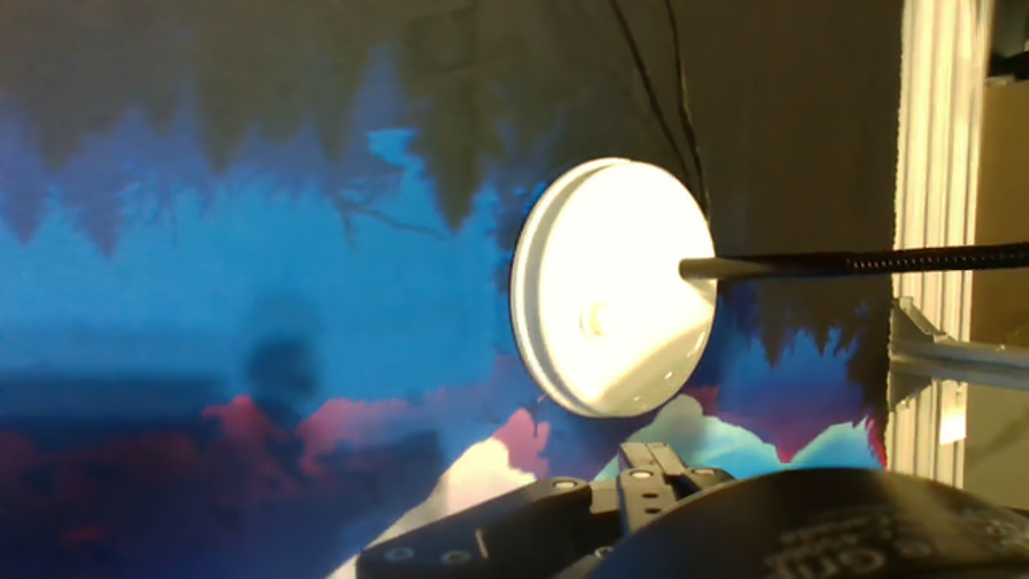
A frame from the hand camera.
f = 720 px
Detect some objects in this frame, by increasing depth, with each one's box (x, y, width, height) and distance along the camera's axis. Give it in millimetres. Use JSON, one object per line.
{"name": "white round lamp base", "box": [510, 159, 207, 259], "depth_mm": 373}
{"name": "black cable", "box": [664, 0, 47, 214], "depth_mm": 442}

